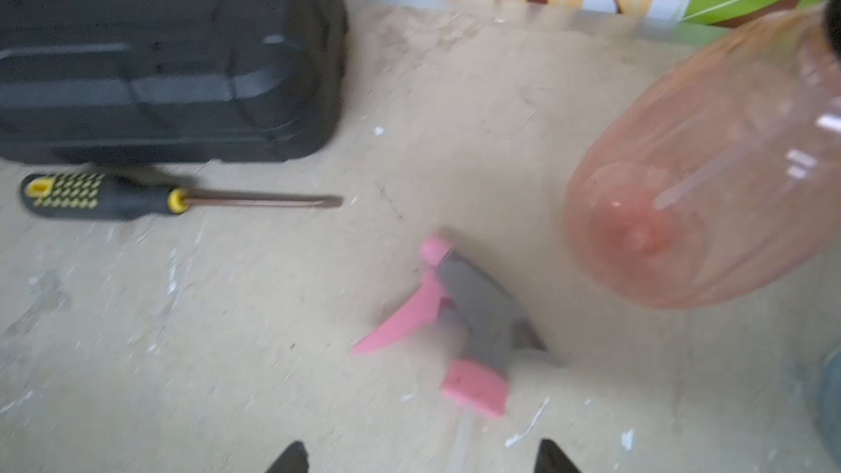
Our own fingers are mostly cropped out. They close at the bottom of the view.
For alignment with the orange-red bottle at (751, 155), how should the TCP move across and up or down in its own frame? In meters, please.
right: 0.093, up: 0.069

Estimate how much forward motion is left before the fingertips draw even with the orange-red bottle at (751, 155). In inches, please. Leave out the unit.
1.5

